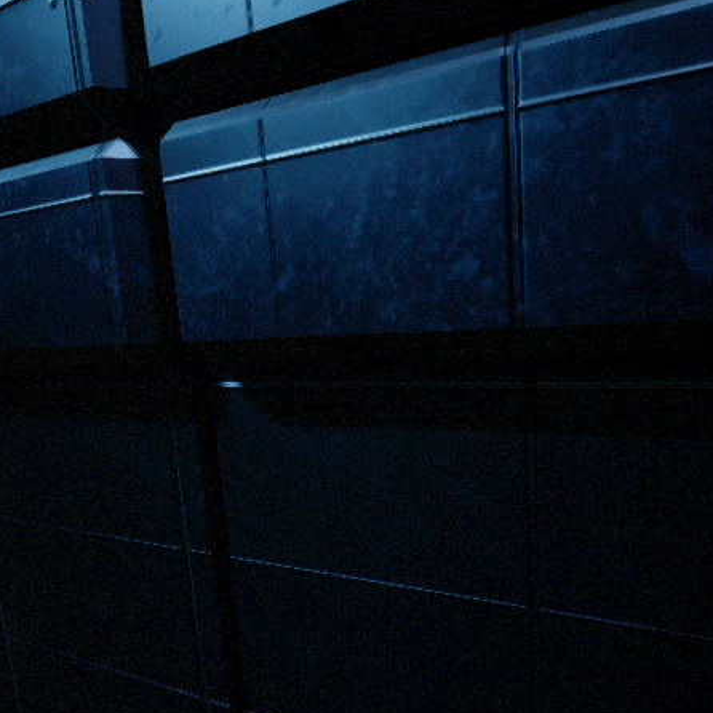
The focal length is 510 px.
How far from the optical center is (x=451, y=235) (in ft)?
4.61

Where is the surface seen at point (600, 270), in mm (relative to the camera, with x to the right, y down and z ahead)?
(606, -211, 1260)

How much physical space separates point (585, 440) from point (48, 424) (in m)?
2.46

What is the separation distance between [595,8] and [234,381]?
1665mm

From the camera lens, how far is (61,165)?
202cm

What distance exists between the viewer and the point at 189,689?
2.40 metres

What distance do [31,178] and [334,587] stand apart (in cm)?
200

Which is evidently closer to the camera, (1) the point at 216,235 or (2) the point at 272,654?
(1) the point at 216,235

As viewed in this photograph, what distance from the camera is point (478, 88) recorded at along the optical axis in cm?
133

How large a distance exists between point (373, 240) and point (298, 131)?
407 millimetres

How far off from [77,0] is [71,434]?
70.6 inches

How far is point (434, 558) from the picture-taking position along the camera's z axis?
5.84 ft

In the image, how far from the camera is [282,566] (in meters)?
2.07

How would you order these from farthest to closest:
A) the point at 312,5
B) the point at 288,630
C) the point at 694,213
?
the point at 288,630, the point at 312,5, the point at 694,213

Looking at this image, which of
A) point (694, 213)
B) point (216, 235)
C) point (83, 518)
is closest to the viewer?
point (694, 213)

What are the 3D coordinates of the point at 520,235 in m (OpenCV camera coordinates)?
(0.43, -0.31, 1.33)

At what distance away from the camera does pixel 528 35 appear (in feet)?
4.32

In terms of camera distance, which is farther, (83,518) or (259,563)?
(83,518)

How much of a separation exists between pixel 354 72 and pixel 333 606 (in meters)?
1.93

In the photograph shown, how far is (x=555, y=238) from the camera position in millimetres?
1296

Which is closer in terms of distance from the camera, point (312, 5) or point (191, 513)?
point (312, 5)

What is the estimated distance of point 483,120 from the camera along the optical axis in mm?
1337

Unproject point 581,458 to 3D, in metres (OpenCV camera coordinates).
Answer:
(0.69, 0.31, 1.53)
